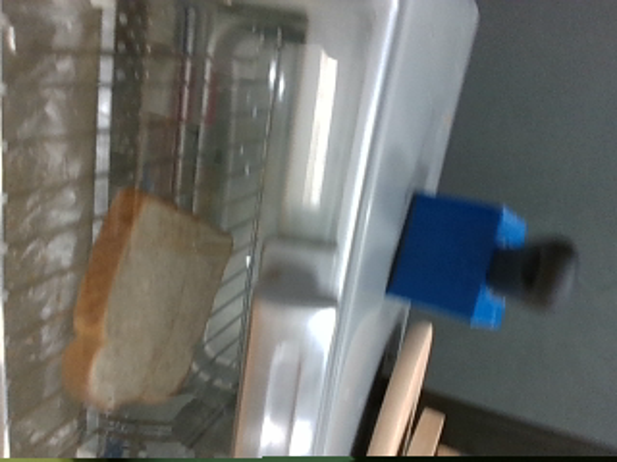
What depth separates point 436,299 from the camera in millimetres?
246

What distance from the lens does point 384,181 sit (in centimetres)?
19.9

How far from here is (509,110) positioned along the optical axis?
18.54 inches

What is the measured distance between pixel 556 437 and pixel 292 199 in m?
0.274

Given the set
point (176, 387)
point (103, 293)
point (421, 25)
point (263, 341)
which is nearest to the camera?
point (263, 341)

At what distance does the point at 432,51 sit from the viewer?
0.724 feet

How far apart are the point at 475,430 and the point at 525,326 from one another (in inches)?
6.16

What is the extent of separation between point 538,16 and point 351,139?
1.138 feet

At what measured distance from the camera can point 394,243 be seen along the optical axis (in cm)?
24.8

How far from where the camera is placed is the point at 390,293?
0.843ft

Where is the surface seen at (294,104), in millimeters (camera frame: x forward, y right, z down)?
(171, -7, -36)

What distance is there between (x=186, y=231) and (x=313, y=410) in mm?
156

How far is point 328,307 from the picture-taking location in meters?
0.142

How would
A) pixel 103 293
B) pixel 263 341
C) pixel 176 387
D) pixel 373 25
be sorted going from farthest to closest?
pixel 176 387, pixel 103 293, pixel 373 25, pixel 263 341

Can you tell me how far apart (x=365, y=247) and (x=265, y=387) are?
6.9 centimetres

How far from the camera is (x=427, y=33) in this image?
0.657ft

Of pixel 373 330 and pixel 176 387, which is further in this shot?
pixel 176 387

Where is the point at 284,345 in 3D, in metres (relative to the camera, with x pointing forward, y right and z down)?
(0.140, -0.008, 0.028)

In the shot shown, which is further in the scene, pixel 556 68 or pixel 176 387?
pixel 556 68

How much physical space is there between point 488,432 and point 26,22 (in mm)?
338

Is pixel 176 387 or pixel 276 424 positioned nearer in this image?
pixel 276 424

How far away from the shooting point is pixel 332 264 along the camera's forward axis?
18.7 centimetres

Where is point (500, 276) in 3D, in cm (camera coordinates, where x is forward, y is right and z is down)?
(22.2, 6.9, 1.8)
